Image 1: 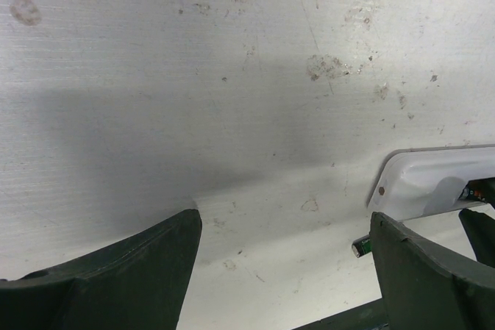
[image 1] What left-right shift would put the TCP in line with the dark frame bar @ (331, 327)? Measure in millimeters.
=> right 40 millimetres
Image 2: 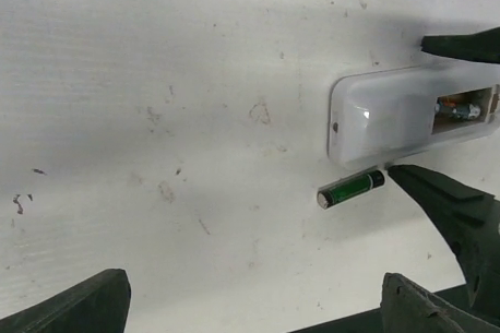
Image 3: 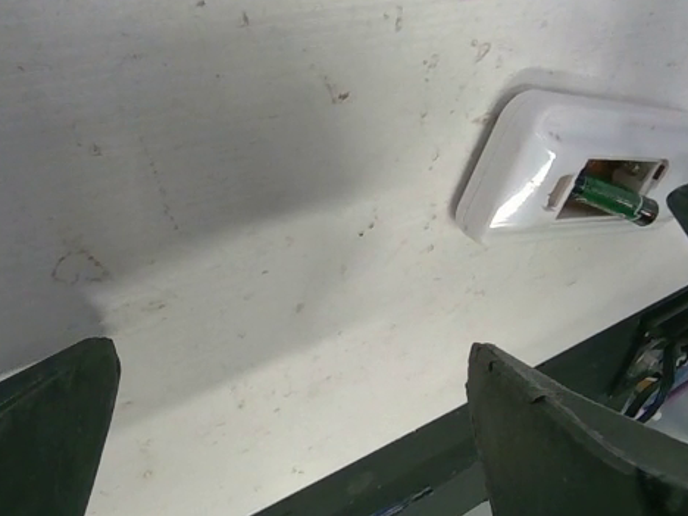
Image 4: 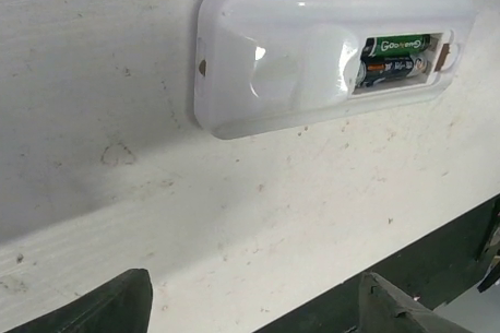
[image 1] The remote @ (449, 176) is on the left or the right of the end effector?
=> right
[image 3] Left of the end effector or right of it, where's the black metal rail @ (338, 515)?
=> right
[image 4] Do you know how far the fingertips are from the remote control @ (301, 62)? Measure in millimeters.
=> 73 millimetres
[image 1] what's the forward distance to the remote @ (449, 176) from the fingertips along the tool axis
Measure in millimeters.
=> 45 millimetres
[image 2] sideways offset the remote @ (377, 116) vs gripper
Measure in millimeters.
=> right 59 millimetres
